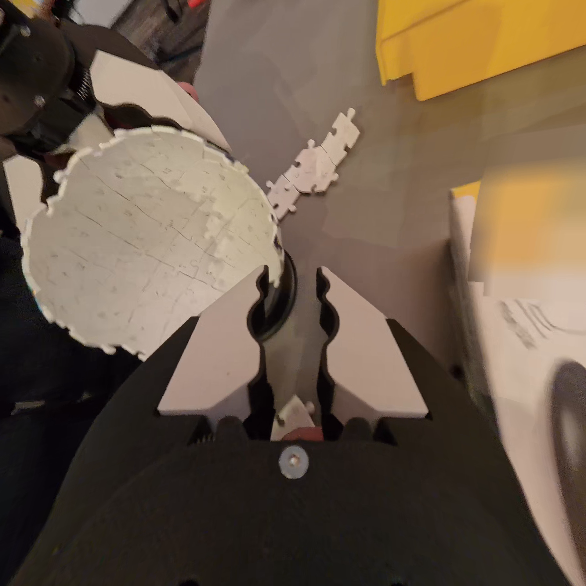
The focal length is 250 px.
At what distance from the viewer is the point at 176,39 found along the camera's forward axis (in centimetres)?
230.5

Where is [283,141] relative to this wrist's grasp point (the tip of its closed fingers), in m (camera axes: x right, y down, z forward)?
(-0.009, -0.130, 0.081)

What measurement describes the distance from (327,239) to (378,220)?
3.7 cm

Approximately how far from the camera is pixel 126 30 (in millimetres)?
3022

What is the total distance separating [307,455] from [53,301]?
0.136 meters

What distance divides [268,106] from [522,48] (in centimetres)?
20.6

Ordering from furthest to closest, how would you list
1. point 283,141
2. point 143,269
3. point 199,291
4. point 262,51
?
point 262,51
point 283,141
point 199,291
point 143,269

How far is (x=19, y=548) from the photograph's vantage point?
0.532ft

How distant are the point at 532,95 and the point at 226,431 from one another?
225 millimetres

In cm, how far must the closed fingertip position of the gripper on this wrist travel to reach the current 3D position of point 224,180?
7.0

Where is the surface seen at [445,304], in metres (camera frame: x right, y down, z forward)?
(0.084, 0.006, 0.135)

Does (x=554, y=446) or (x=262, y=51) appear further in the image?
(x=262, y=51)

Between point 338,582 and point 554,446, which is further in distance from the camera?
point 554,446

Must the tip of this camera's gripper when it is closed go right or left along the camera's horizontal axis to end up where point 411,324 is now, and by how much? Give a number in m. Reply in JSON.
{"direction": "right", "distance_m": 0.068}

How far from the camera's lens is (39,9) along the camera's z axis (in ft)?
5.700

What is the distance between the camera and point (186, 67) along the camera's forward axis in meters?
2.066

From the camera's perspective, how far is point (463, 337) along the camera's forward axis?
12.7cm

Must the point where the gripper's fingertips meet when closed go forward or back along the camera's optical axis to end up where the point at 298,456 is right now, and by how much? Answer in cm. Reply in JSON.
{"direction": "back", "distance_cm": 10.1}

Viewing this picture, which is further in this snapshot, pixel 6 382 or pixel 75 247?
pixel 6 382

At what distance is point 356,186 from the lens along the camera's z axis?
18.2 cm

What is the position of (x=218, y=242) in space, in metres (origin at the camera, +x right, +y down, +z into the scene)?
(-0.059, -0.040, 0.195)

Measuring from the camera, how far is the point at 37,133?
0.147 metres

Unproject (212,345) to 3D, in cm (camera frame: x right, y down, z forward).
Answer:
(-2.7, 1.7, 8.1)

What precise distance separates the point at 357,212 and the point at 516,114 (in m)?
0.100

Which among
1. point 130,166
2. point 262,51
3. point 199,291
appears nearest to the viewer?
point 130,166

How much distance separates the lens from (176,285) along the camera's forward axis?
19.2 cm

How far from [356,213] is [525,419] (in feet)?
0.464
